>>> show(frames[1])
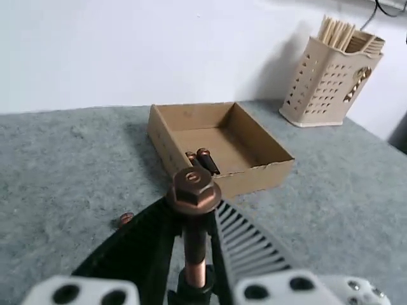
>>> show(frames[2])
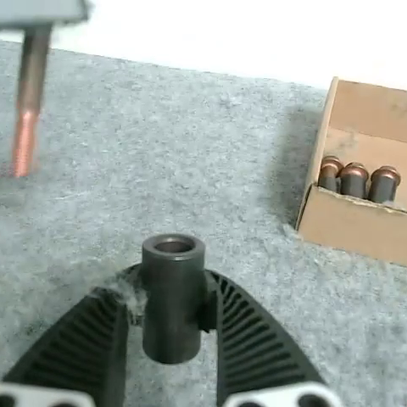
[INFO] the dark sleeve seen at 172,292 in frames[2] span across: 0.018 m
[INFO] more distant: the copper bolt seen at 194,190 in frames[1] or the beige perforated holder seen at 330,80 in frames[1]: the beige perforated holder
